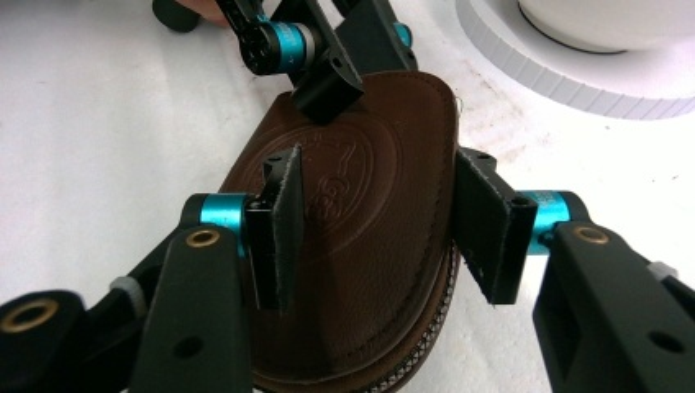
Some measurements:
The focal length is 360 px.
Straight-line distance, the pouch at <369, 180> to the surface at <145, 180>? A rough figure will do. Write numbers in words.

Ten centimetres.

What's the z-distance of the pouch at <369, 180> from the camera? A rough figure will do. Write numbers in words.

Ten centimetres.

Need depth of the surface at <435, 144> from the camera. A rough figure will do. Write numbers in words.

Ten centimetres.

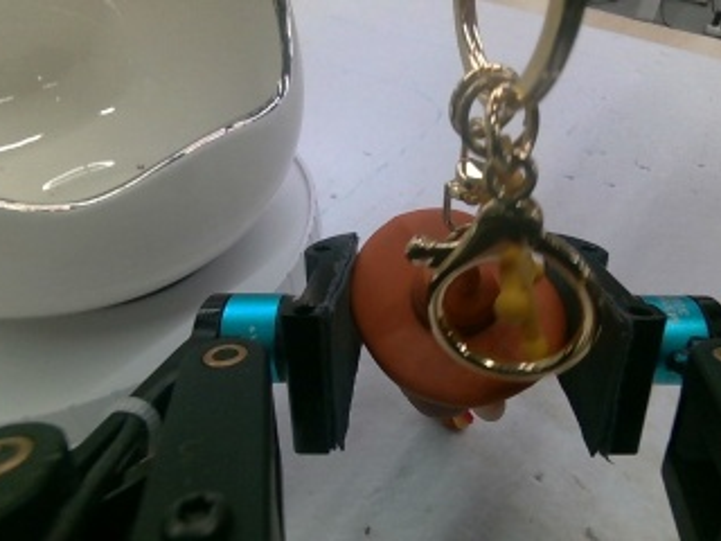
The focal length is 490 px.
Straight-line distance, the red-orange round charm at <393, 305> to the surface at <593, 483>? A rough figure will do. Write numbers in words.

Eight centimetres.

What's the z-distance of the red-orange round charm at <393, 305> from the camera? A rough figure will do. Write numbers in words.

Nine centimetres.

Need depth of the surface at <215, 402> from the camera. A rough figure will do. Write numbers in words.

Six centimetres.

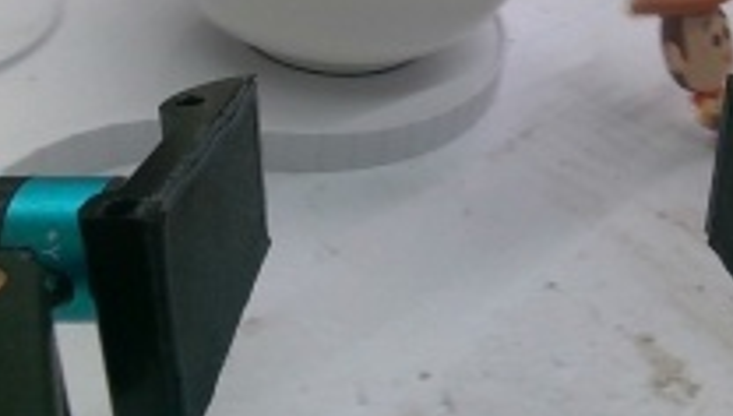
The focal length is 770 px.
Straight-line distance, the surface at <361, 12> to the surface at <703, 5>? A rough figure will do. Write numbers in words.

Thirteen centimetres.

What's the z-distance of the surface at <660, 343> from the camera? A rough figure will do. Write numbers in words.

Twenty-one centimetres.

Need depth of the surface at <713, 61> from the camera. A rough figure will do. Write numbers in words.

Twenty-eight centimetres.

